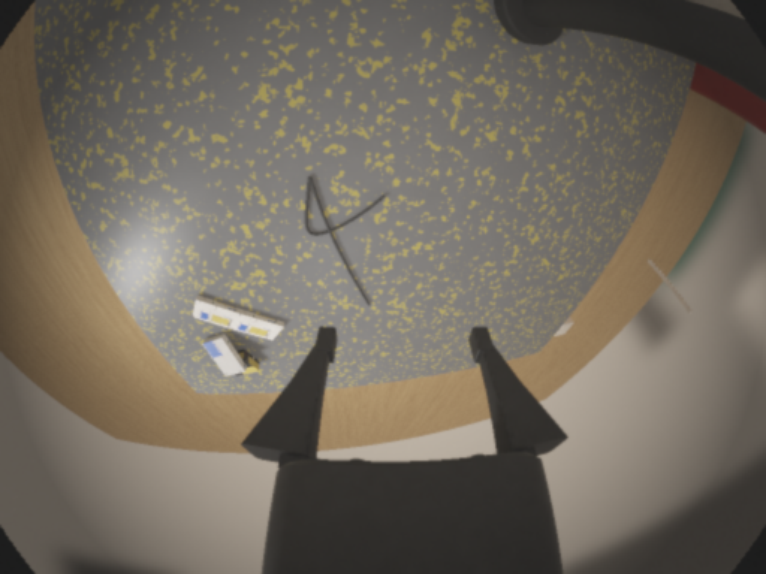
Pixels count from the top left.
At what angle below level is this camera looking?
about 43°

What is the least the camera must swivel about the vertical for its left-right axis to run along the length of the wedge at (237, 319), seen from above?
about 37°

